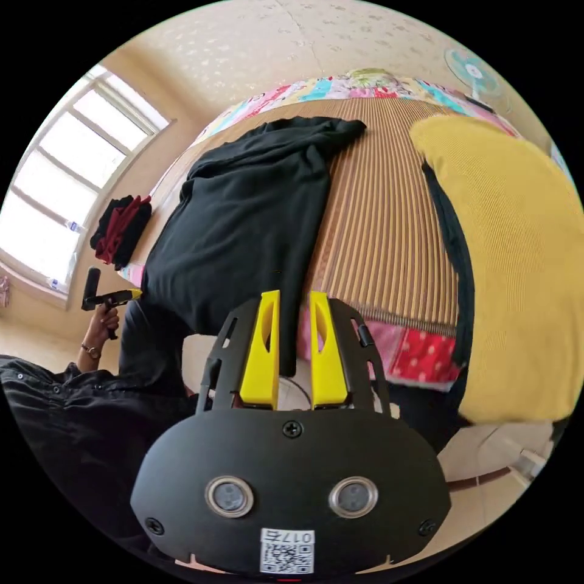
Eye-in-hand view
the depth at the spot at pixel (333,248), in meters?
Around 0.276 meters.
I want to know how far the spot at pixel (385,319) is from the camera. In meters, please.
Around 0.214 meters.
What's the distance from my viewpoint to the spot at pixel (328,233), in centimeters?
Around 28.7 centimeters.
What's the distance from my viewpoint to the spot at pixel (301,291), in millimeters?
Around 281 millimeters.
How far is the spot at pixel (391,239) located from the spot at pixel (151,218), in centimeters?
Around 116.1 centimeters.
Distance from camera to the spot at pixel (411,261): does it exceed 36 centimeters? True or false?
False.
